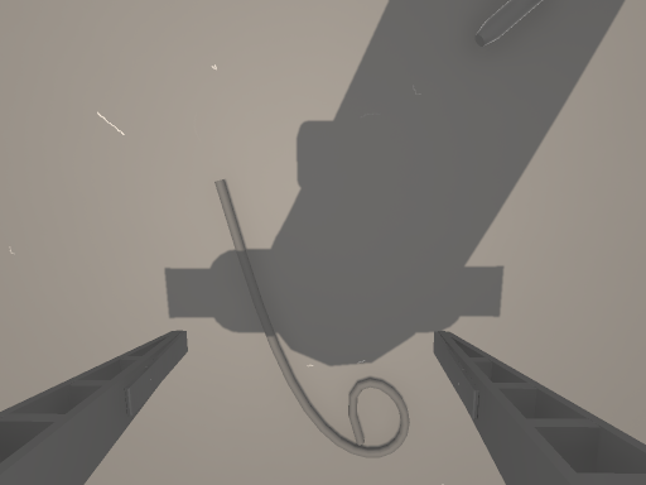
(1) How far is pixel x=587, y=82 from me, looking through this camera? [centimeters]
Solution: 17.3
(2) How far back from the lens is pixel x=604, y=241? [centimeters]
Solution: 18.7
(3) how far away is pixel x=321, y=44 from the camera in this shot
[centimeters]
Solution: 17.2
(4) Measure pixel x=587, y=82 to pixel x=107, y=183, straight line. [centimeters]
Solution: 24.3
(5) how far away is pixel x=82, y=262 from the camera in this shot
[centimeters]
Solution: 19.4
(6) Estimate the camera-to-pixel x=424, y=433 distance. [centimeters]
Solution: 20.9
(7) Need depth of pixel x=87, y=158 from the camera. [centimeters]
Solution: 18.4
